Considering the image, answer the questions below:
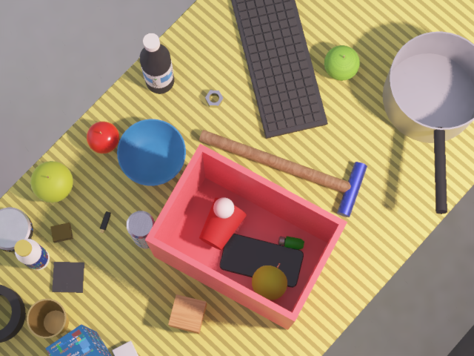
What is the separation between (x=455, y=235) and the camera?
2902 mm

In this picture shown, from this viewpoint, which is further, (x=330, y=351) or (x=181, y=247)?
(x=330, y=351)

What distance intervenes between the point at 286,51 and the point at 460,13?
1.237 feet

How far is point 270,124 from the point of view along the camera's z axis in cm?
201.8

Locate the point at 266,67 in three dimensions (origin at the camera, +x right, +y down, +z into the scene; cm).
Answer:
(6.2, -22.7, 204.4)

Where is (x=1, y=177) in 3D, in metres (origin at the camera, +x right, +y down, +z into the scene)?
(-0.693, -0.001, 2.931)

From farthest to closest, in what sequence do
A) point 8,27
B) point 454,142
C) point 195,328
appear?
1. point 8,27
2. point 454,142
3. point 195,328

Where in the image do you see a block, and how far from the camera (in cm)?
(61, 232), 196.8 cm

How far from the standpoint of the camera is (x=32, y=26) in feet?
9.951

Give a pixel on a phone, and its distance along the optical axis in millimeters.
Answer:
[259, 255], 1966 millimeters

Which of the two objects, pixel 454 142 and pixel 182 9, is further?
pixel 182 9

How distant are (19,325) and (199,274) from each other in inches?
14.72

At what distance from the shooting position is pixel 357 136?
2.031 m

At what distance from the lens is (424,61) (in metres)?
2.062

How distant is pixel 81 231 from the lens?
1.986 m

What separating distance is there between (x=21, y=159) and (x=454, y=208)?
1282 mm

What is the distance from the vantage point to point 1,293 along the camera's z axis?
75.21 inches

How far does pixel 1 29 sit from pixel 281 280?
1.532m

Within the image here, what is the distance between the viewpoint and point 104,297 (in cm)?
195.8
